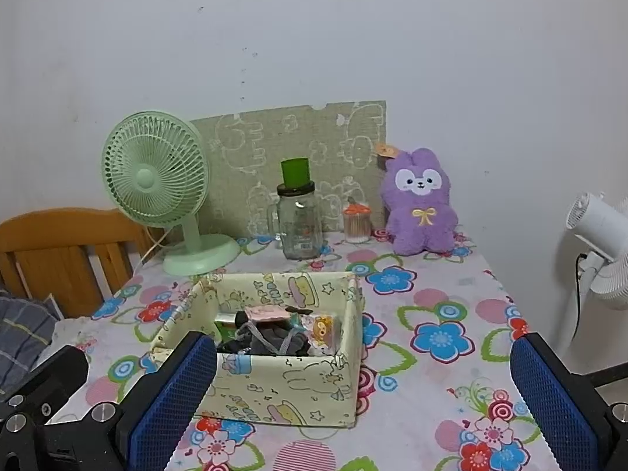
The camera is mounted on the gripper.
(1) Between the green desk fan at [155, 179] and the image centre, which has the larger pixel x-coordinate, the object or the centre?
Solution: the centre
(2) In a selfie-style mirrored version of this photo, is the purple plush rabbit at [419, 204] on the right side?
Solution: no
(3) Suppose a robot drags the green desk fan at [155, 179] a little to the right. Relative to the image, is that toward the centre or away from the centre?
Solution: toward the centre
